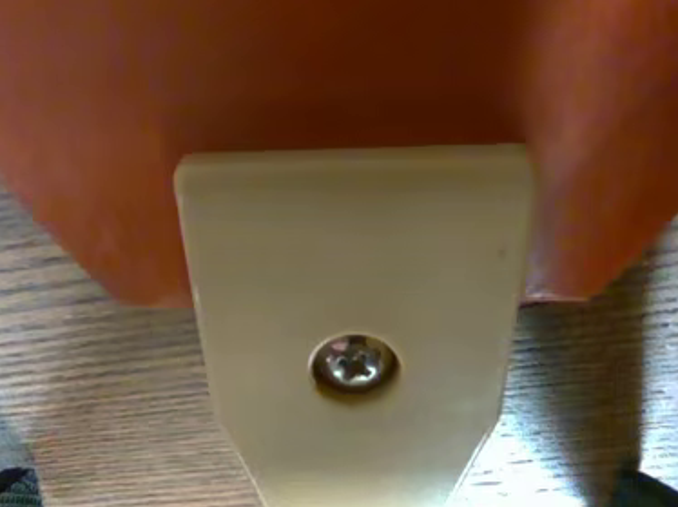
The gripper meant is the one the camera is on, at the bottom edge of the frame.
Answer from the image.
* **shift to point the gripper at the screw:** Right: 4 mm / up: 35 mm.
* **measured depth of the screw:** 67 mm.
